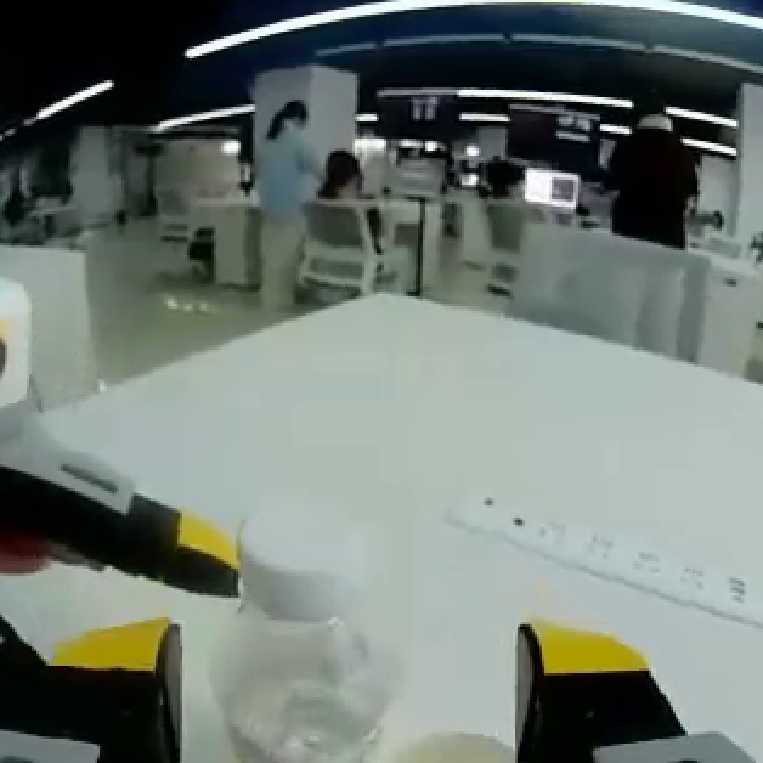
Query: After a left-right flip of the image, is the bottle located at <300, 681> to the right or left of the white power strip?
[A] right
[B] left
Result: A
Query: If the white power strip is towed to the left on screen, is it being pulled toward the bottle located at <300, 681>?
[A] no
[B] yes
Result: B
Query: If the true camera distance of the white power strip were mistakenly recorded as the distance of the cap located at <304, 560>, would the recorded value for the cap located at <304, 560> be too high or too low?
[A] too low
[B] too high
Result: B
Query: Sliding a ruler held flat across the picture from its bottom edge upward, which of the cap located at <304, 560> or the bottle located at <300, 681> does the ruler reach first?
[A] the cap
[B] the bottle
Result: B
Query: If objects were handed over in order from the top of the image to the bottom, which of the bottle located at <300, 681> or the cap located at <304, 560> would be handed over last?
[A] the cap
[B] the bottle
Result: B
